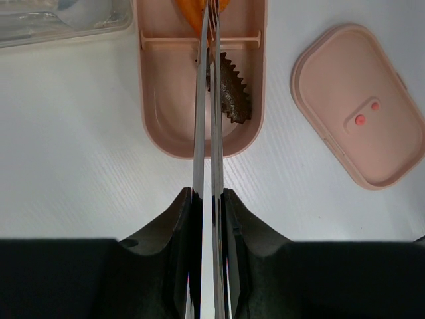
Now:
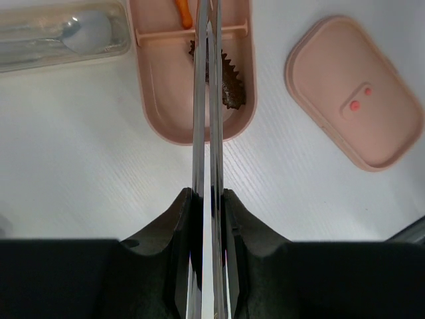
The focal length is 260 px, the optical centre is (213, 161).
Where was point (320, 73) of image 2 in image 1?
[327, 82]
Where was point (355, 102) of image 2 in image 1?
[361, 116]
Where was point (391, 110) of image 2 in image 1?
[396, 128]
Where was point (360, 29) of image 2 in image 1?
[373, 41]
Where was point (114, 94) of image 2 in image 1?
[109, 82]
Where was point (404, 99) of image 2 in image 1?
[410, 118]
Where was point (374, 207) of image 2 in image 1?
[370, 226]
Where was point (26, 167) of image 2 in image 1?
[6, 151]
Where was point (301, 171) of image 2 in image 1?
[298, 182]
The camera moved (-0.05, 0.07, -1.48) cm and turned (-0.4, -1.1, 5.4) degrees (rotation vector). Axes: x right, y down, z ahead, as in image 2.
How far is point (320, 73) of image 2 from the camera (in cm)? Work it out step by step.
In image 1: (327, 82)
Lens distortion: small
With the camera's turn undone = (327, 82) rotated by (0.4, 1.1, -5.4) degrees = (325, 69)
Shift in x = 325 - 320 = 5 px, too small to triangulate
Depth by eye ≈ 27.6 cm
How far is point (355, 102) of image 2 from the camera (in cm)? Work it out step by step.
In image 1: (361, 116)
Lens distortion: small
With the camera's turn undone = (361, 116) rotated by (0.4, 1.1, -5.4) degrees = (363, 99)
Shift in x = 363 - 355 = 8 px, too small to triangulate
Depth by eye ≈ 28.6 cm
